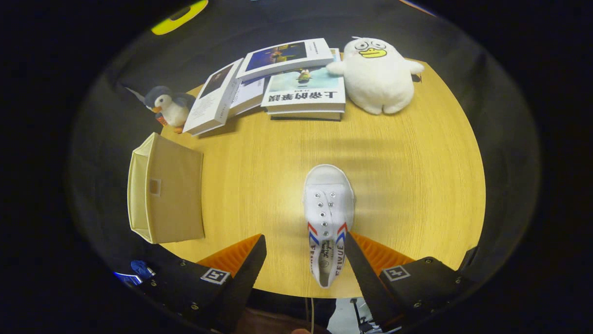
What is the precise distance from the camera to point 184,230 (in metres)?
0.28

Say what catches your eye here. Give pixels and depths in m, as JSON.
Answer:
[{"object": "leaning book", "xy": [214, 99], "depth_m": 0.336}, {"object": "round wooden table", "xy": [403, 153], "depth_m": 0.279}]

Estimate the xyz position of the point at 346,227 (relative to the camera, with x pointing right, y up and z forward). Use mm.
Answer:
(78, -109, 226)

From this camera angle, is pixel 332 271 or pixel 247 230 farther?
pixel 247 230

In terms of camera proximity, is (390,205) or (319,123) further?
(319,123)

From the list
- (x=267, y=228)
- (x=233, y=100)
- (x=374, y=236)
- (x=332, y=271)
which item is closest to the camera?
(x=332, y=271)

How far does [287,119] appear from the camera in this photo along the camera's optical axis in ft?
1.20

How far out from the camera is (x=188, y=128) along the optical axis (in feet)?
1.17

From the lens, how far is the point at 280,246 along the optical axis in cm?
28.9

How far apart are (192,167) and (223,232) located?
207 millimetres

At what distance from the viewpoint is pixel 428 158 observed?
0.26 meters

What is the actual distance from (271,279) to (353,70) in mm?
522

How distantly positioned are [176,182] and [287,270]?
0.34 m

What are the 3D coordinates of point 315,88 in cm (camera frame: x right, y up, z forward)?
(3.4, 17.8, 28.0)

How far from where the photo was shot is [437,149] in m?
0.26

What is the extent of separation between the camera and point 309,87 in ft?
0.93

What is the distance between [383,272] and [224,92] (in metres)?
0.45

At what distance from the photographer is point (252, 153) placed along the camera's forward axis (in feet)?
1.20
